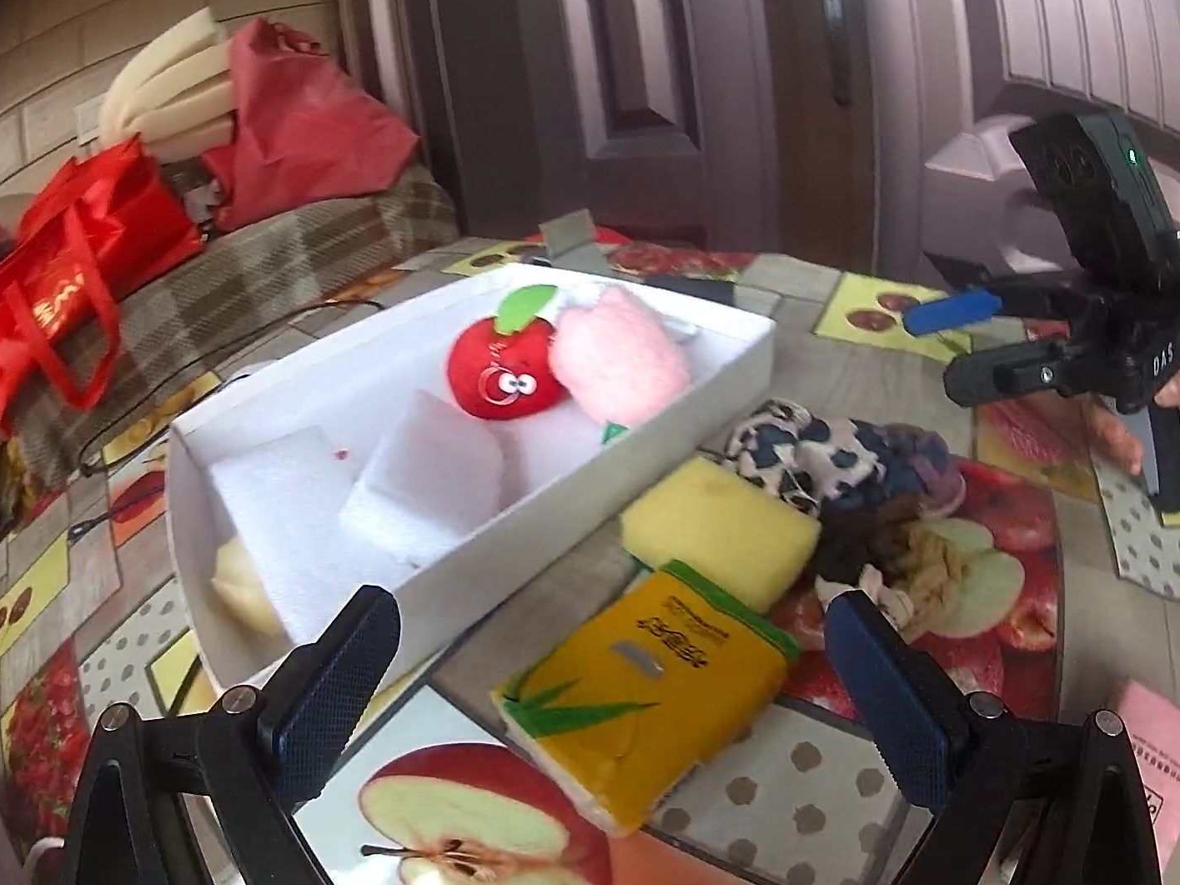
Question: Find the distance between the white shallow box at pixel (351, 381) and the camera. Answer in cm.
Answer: 33.8 centimeters

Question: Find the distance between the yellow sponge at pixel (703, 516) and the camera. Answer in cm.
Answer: 17.3 centimeters

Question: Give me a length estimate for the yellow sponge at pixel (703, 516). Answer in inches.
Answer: 2.4 inches

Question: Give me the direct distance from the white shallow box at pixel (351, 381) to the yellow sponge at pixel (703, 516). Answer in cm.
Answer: 28.5 centimeters

